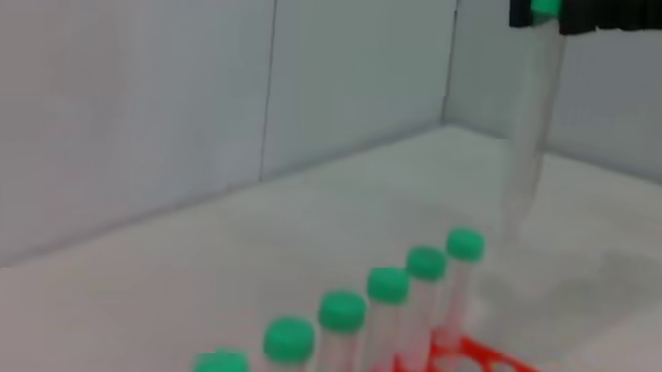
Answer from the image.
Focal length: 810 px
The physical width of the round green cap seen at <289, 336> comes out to 2.1 centimeters.
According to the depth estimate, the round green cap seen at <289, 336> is 34.1 centimeters from the camera.
